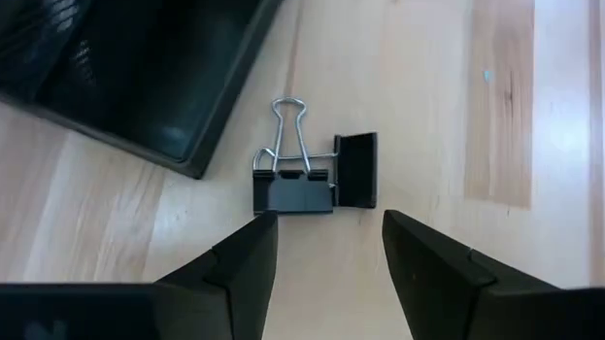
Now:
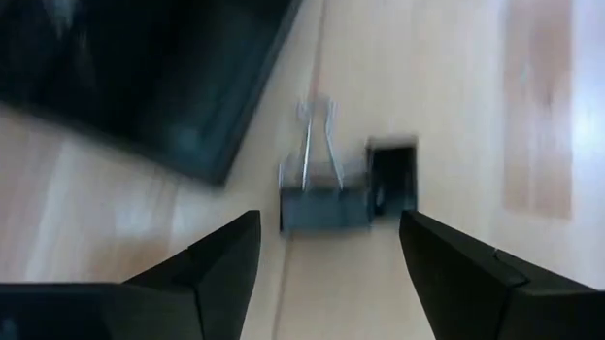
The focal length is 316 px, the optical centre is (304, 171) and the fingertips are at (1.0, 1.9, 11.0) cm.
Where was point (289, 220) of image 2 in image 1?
[260, 204]
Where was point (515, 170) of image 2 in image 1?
[475, 161]
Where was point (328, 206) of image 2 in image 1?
[296, 189]
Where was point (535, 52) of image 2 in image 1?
[498, 53]
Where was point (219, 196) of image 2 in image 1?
[199, 189]
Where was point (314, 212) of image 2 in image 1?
[282, 196]
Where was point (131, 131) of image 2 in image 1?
[126, 130]
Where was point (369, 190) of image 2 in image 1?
[335, 173]
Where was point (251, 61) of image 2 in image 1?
[230, 64]
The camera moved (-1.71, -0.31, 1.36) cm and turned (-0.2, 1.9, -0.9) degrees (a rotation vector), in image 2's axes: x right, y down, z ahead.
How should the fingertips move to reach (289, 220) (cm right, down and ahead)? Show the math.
In image 1: (260, 204)
Lens distortion: small
Corrected for the turn = (260, 204) rotated by (0.2, -1.9, 0.9) degrees = (249, 202)
Parallax in x = 249 − 289 = -40 px
Pixels from centre = 249 − 304 = -55 px
Depth = (focal length × move right − pixels from centre × move ahead) ÷ parallax = (316 × (-1.71) − (-55) × 1.36) ÷ (-40) = (-540.36 − (-74.8)) ÷ (-40) = -465.56 ÷ (-40) = 11.6 cm
Right of the camera = (x − centre x) × depth ÷ focal length = (289 − 304) × 11.6 ÷ 316 = -0.6 cm
Down from the camera = (y − centre y) × depth ÷ focal length = (220 − 171) × 11.6 ÷ 316 = 1.8 cm
From the fingertips = (right, down, depth) − fingertips = (-0.6, 1.8, 11.6) − (1.0, 1.9, 11.0) = (-1.6, -0.1, 0.6) cm
Would the fingertips close on that exact spot? maybe
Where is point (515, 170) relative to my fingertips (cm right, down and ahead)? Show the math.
In image 1: (475, 161)
Lens distortion: small
Corrected for the turn = (475, 161) rotated by (0.2, -1.9, 0.9) degrees = (462, 163)
Parallax in x = 462 − 515 = -53 px
Pixels from centre = 462 − 304 = 158 px
Depth = (focal length × move right − pixels from centre × move ahead) ÷ parallax = (316 × (-1.71) − 158 × 1.36) ÷ (-53) = (-540.36 − 214.88) ÷ (-53) = -755.24 ÷ (-53) = 14.2 cm
Right of the camera = (x − centre x) × depth ÷ focal length = (515 − 304) × 14.2 ÷ 316 = 9.5 cm
Down from the camera = (y − centre y) × depth ÷ focal length = (170 − 171) × 14.2 ÷ 316 = 0.0 cm
From the fingertips = (right, down, depth) − fingertips = (9.5, 0.0, 14.2) − (1.0, 1.9, 11.0) = (8.5, -1.9, 3.2) cm
Would the fingertips close on that exact spot? no
